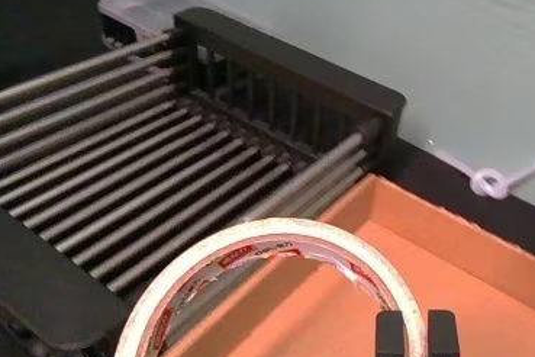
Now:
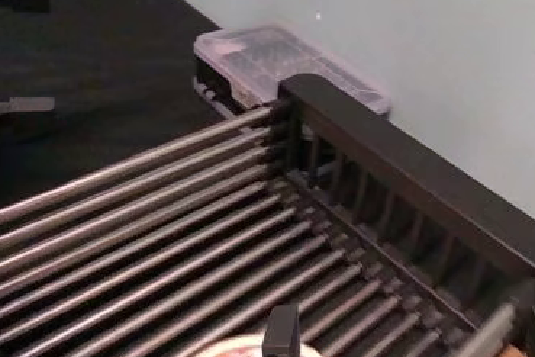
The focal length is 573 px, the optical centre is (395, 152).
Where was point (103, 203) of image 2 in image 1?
[40, 108]
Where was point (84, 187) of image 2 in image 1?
[23, 92]
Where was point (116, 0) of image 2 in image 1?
out of view
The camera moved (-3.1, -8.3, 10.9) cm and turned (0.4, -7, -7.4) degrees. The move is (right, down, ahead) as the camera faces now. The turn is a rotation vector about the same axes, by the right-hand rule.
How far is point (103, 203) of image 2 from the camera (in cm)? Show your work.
Same point in image 1: (40, 108)
Lens distortion: small
With the camera's turn undone = (40, 108) rotated by (-0.4, 7, 7.4) degrees = (138, 77)
Disparity in y = 77 - 203 = -126 px
Pixels from centre = 77 - 152 = -75 px
Depth = (focal length * move down - pixels from centre * move ahead) / disparity = (573 * (-8.3) - (-75) * 10.9) / (-126) = (-4755.9 - (-817.5)) / (-126) = -3938.4 / (-126) = 31.3 cm
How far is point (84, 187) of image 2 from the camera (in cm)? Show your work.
Same point in image 1: (23, 92)
Lens distortion: small
With the camera's turn undone = (23, 92) rotated by (-0.4, 7, 7.4) degrees = (125, 60)
Disparity in y = 60 - 187 = -127 px
Pixels from centre = 60 - 152 = -92 px
Depth = (focal length * move down - pixels from centre * move ahead) / disparity = (573 * (-8.3) - (-92) * 10.9) / (-127) = (-4755.9 - (-1002.8)) / (-127) = -3753.1 / (-127) = 29.6 cm
